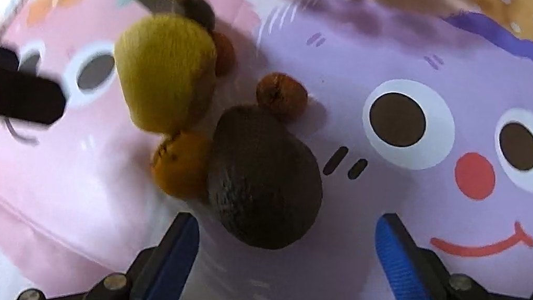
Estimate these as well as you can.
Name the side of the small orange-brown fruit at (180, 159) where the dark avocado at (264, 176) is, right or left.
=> right
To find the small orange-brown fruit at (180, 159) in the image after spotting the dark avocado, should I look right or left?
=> left
